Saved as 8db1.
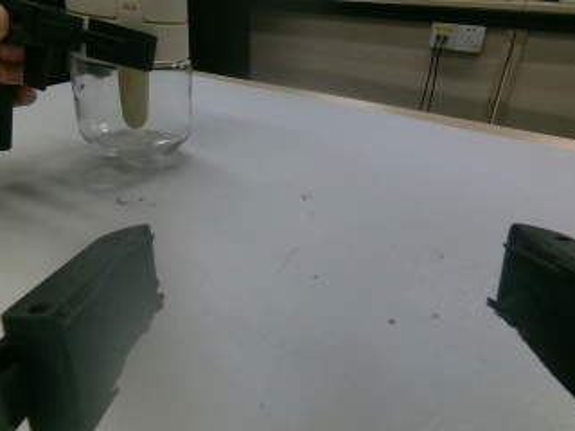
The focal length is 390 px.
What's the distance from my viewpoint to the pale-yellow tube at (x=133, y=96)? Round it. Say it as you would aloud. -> eleven inches
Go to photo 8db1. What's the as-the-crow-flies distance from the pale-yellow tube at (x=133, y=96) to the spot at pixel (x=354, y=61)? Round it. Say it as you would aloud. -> fifty-six inches
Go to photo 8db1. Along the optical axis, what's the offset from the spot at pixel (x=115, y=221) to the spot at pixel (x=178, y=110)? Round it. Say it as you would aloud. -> two inches
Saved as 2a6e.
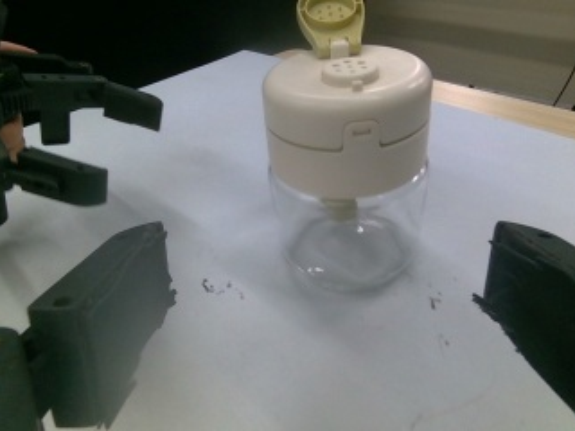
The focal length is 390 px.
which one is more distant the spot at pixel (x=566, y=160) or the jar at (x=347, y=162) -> the spot at pixel (x=566, y=160)
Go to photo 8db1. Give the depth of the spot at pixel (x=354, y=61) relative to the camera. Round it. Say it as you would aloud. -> sixty inches
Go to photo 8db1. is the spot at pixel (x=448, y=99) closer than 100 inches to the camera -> yes
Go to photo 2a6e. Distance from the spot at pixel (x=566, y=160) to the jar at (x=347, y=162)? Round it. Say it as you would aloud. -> nine inches
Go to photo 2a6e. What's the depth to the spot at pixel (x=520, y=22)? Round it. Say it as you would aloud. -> forty-eight inches
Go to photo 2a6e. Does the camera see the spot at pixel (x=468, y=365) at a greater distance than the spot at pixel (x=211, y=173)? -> no
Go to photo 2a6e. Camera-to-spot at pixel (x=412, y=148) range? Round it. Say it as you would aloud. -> seven inches
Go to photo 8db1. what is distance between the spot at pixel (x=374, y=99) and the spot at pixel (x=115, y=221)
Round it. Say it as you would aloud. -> fifty-eight inches
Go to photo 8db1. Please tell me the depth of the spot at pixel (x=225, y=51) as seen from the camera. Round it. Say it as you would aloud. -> sixty inches
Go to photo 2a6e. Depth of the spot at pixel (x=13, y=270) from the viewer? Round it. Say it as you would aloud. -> ten inches
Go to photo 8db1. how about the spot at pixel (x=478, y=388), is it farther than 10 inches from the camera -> no
